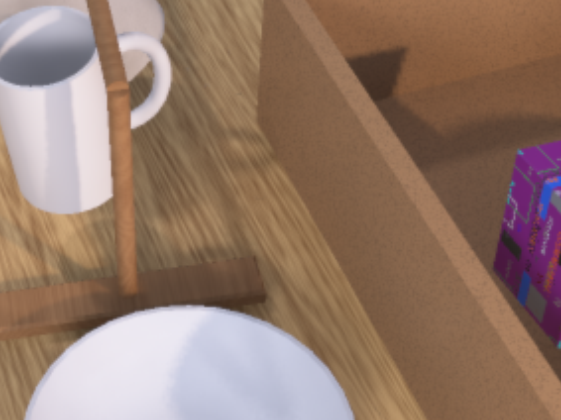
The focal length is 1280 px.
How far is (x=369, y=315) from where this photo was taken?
76.0 cm

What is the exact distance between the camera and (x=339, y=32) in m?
0.825

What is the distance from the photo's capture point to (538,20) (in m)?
0.892

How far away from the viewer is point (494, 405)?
2.066 feet
